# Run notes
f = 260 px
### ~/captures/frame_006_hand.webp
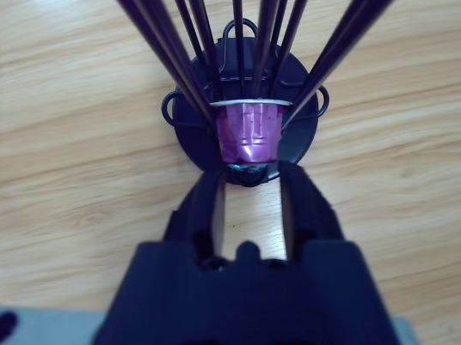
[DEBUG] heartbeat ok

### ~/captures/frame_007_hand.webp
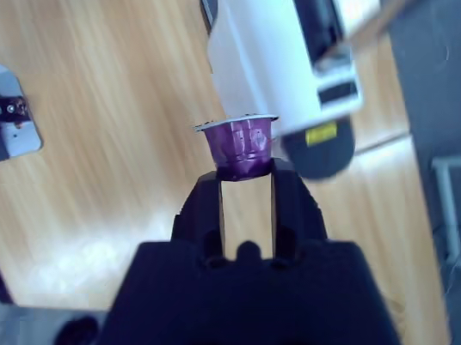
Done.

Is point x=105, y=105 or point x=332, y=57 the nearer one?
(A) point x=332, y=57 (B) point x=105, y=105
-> A
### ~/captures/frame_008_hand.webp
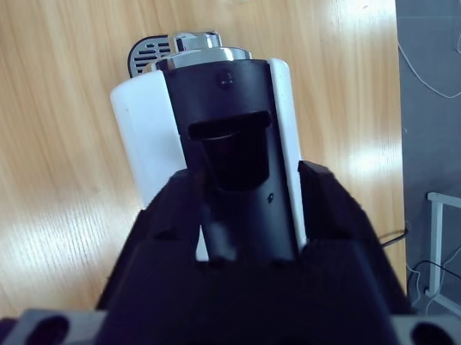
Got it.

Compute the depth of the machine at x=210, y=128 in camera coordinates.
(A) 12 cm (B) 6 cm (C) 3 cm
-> A
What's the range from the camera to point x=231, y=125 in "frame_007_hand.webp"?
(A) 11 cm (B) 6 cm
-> A
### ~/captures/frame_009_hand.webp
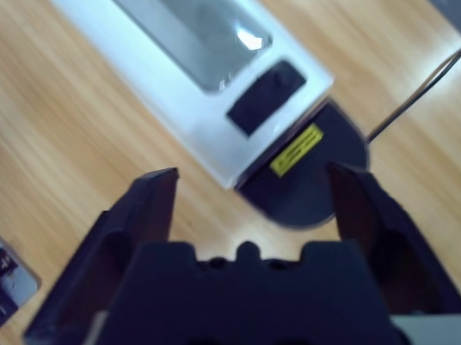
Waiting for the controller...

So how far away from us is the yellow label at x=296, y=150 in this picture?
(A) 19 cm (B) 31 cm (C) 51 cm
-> A
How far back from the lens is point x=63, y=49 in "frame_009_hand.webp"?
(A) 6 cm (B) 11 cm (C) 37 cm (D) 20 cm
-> C
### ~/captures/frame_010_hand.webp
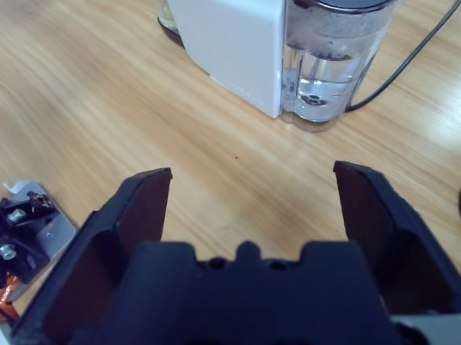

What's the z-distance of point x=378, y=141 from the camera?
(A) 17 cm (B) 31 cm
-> B
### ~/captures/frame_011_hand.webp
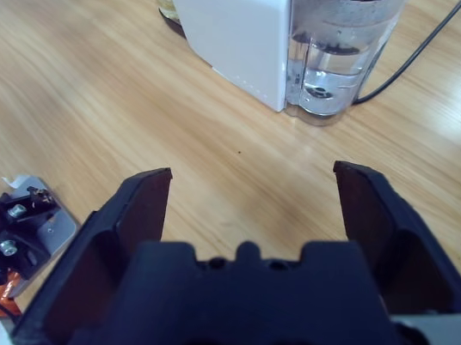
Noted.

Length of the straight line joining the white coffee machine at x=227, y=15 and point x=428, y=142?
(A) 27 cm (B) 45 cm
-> A
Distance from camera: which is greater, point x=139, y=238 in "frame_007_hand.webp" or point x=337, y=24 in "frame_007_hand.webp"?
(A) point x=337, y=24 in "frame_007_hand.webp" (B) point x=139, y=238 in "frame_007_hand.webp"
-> B
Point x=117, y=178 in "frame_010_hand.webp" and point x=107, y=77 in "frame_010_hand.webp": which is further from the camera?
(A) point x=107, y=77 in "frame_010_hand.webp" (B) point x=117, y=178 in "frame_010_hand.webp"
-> A
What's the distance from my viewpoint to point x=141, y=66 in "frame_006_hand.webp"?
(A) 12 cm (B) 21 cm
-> B
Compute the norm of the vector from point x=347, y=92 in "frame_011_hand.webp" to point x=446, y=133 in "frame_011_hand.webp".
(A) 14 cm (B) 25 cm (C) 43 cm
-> A
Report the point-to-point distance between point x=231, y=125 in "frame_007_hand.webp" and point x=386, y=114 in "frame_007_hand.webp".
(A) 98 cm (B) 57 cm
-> B
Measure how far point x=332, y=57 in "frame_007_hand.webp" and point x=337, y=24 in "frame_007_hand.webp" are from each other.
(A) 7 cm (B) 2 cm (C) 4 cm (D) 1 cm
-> C
